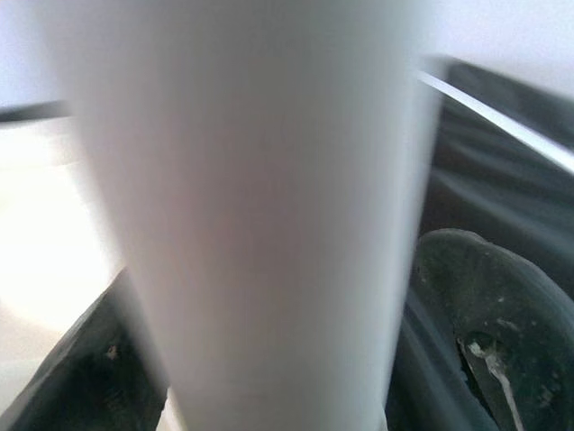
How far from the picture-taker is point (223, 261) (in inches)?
2.40

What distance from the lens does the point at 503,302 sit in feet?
0.218

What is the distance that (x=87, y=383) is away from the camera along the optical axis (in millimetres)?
61

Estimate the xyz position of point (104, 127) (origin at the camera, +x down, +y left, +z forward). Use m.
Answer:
(-0.015, 0.030, 0.060)

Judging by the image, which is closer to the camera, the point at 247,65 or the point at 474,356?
the point at 247,65

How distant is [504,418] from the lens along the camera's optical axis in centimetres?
6.4

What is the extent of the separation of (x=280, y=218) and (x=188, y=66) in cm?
2.5

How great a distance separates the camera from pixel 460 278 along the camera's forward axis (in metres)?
0.077

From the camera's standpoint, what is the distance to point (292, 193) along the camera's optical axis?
0.054 m

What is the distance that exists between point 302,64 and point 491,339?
6.0 centimetres

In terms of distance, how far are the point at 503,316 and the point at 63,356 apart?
0.256 feet

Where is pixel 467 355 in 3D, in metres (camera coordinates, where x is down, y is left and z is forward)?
(0.028, -0.036, 0.072)

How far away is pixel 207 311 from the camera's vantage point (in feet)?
0.213

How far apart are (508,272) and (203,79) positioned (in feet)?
0.210

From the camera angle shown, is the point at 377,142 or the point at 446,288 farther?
the point at 446,288

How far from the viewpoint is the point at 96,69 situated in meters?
0.052

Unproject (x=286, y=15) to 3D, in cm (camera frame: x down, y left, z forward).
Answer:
(-2.4, 0.0, 4.4)

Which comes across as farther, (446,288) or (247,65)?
(446,288)

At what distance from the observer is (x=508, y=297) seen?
6.6cm

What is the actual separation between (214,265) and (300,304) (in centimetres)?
1.6

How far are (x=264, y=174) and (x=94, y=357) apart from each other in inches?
1.73
